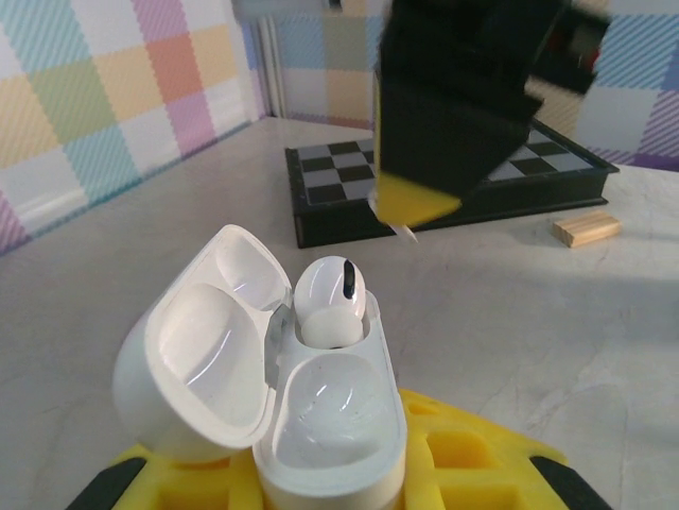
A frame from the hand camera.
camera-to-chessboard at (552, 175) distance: 44.7 centimetres
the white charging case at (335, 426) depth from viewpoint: 6.0 centimetres
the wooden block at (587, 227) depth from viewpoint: 41.3 centimetres
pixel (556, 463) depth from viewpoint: 6.0 centimetres
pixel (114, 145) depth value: 59.7 centimetres
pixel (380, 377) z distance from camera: 6.8 centimetres
